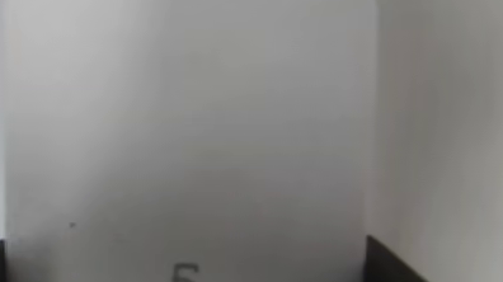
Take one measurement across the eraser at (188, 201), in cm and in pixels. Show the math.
True size ≈ 6.0 cm
Opposite edges: (8, 198), (364, 204)
Size in the image = √((364 − 8)² + (204 − 198)²) = 356 px
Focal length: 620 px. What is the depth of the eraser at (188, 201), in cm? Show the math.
Depth = focal length × true size / size in the image = 620 × 6.0 / 356 = 10.4 cm
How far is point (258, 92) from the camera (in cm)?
10.2
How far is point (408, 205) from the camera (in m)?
0.204
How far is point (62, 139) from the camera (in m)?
0.103
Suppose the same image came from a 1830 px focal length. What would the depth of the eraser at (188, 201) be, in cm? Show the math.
Depth = focal length × true size / size in the image = 1830 × 6.0 / 356 = 30.8 cm
